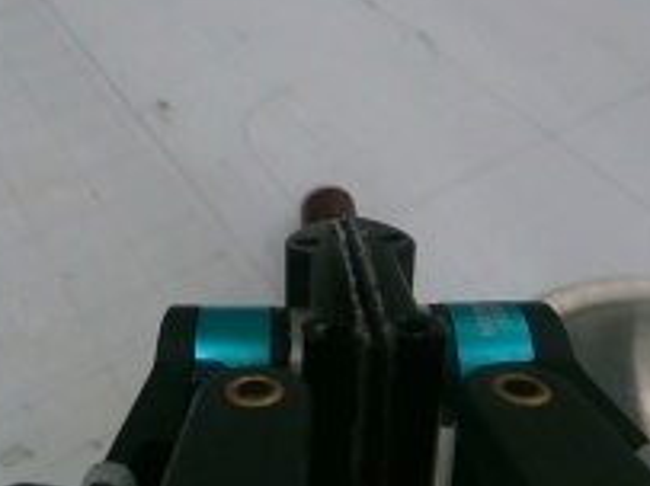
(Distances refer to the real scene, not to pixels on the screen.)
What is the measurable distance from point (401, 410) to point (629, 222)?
0.597 feet

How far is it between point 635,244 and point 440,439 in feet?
0.558

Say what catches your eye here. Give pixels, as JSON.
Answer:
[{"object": "handle", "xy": [331, 206]}]

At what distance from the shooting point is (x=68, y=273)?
20.9 centimetres

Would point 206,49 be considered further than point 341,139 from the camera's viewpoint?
Yes

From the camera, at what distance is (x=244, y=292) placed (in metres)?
0.207

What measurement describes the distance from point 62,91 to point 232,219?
3.98 inches

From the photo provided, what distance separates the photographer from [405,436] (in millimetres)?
78

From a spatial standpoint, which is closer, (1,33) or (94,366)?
(94,366)

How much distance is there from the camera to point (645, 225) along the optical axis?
233 millimetres

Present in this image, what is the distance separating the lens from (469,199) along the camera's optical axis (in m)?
0.238

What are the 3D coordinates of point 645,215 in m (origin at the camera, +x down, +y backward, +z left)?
(-0.009, -0.236, -0.104)

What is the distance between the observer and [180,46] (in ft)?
0.966

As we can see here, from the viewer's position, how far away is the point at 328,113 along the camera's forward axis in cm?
26.7

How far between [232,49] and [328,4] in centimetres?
5.5

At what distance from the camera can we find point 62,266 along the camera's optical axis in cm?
21.0

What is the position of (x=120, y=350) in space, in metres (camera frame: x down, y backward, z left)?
(0.030, -0.191, 0.058)

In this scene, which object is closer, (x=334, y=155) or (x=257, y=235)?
(x=257, y=235)
